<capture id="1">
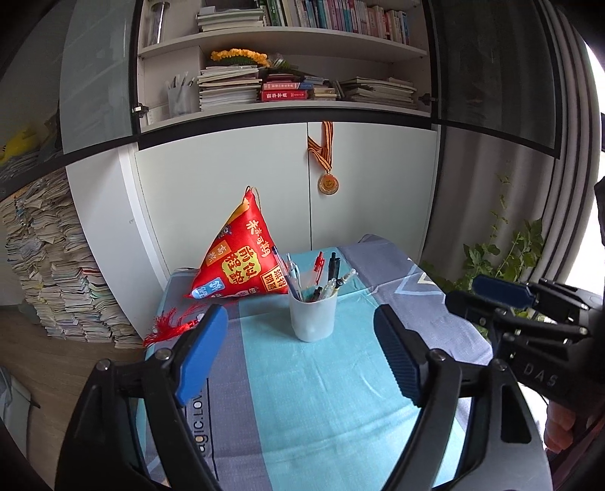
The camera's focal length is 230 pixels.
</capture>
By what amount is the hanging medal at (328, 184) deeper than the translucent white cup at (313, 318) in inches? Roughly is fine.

15

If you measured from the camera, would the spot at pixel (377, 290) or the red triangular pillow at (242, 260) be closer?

red triangular pillow at (242, 260)

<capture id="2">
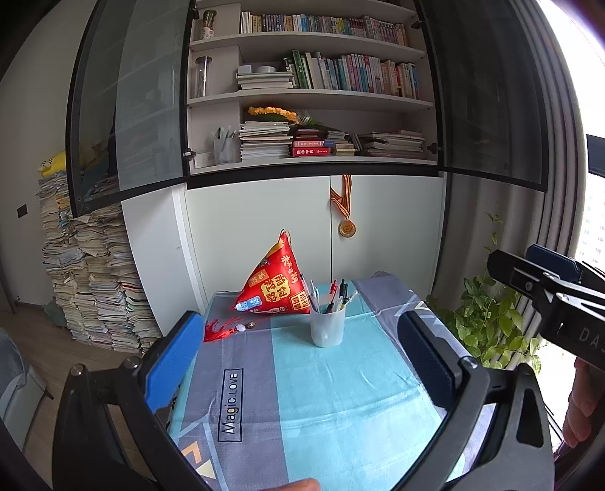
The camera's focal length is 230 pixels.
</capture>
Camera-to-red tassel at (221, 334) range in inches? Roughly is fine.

19

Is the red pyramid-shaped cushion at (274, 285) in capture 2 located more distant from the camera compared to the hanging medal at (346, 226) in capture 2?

no

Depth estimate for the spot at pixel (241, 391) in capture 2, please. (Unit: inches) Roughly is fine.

13

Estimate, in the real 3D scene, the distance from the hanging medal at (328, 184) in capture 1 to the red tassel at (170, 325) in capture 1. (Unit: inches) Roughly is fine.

23

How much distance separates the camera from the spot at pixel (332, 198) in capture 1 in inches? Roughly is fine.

29

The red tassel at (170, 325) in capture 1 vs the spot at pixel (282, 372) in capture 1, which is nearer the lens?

spot at pixel (282, 372) in capture 1

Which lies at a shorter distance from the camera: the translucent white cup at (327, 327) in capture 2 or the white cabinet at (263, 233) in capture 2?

translucent white cup

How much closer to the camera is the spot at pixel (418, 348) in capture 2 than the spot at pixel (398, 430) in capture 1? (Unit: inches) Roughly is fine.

5

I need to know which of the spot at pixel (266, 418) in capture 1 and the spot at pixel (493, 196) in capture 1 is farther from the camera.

spot at pixel (493, 196) in capture 1

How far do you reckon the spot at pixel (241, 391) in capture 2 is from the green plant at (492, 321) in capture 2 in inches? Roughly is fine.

30

